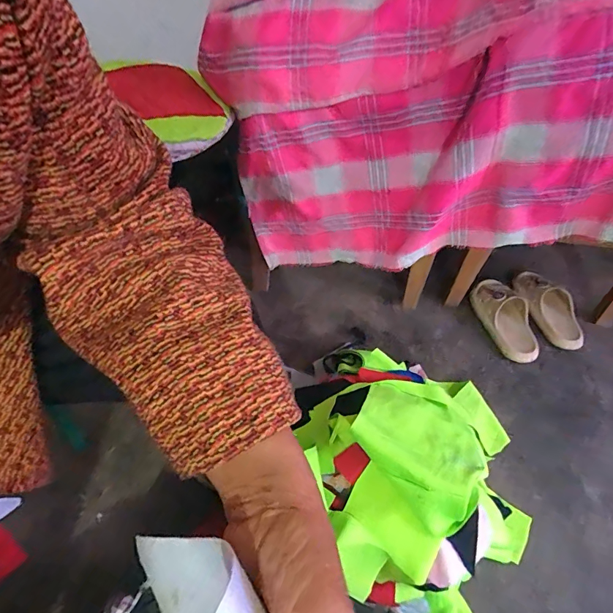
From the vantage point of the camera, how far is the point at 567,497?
0.672 metres

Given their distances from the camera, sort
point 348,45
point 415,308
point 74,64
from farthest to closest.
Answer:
1. point 415,308
2. point 348,45
3. point 74,64

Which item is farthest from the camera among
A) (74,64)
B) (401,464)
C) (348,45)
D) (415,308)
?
(415,308)

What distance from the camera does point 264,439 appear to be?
22.4cm

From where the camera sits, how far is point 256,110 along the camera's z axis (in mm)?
643

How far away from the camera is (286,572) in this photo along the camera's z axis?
0.176 metres

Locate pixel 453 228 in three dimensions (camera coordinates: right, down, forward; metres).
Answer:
(0.249, -0.132, 0.691)

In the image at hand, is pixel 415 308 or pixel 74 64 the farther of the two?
pixel 415 308

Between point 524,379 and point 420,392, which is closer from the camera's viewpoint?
point 420,392

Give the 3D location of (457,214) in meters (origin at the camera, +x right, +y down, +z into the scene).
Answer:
(0.245, -0.149, 0.663)

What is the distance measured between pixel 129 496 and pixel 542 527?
65.9 centimetres

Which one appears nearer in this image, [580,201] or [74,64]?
[74,64]

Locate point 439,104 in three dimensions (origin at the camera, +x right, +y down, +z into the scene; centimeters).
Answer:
(20.0, -30.3, 61.6)

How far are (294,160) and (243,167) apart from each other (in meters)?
0.093

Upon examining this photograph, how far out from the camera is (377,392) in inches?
22.41

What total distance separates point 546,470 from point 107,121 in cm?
80.3

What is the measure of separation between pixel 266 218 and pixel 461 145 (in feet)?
1.218

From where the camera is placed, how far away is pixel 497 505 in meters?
0.661

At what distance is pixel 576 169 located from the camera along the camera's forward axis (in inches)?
22.96

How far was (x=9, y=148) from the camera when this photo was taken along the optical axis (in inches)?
7.14

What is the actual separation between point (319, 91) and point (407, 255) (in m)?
0.298

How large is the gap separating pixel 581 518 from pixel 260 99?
2.733ft

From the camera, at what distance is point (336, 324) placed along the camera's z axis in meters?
0.907
